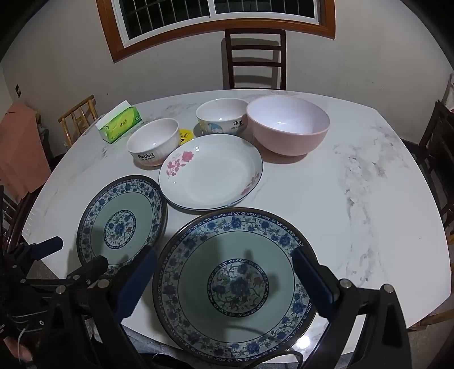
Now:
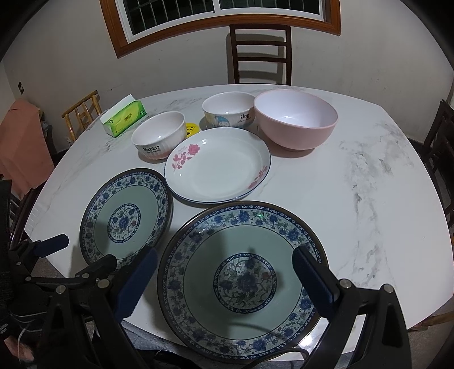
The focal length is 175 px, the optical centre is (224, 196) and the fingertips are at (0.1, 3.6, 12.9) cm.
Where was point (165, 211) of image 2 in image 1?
[159, 218]
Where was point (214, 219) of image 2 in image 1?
[207, 226]
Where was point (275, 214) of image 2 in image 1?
[266, 220]
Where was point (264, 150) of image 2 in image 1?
[256, 157]
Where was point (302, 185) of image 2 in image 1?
[294, 191]
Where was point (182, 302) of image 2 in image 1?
[177, 306]
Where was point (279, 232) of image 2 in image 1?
[271, 237]
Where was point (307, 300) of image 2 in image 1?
[299, 304]
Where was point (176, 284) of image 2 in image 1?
[171, 289]
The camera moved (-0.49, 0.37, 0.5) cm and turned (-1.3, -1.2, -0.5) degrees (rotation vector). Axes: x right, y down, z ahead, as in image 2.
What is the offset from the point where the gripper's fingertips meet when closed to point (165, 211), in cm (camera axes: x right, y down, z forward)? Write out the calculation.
Same point in image 1: (159, 218)
Lens distortion: small
With the camera's turn undone = (159, 218) rotated by (1.3, 1.2, 0.5) degrees = (163, 213)
Shift in x = 163 - 165 = -2 px, too small to triangulate
Depth: about 23.9 cm
Right of the camera: about -8.4 cm
Down from the camera: about 2.2 cm
Offset = (right, down, depth) - fingertips = (-8.4, 2.2, 23.9) - (0.1, 3.6, 12.9) = (-8.5, -1.4, 11.0) cm
Would the fingertips close on that exact spot? no
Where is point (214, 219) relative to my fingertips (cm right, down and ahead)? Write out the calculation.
Same point in image 1: (207, 226)
Lens distortion: small
With the camera's turn undone = (207, 226) rotated by (1.3, 1.2, 0.5) degrees = (211, 222)
Shift in x = 211 - 214 = -3 px, too small to triangulate
Depth: about 22.3 cm
Right of the camera = (x - centre x) * depth / focal length = (214 - 224) * 22.3 / 175 = -1.3 cm
Down from the camera = (y - centre y) * depth / focal length = (219 - 196) * 22.3 / 175 = 2.9 cm
Offset = (right, down, depth) - fingertips = (-1.3, 2.9, 22.3) - (0.1, 3.6, 12.9) = (-1.4, -0.7, 9.4) cm
Would the fingertips close on that exact spot? no
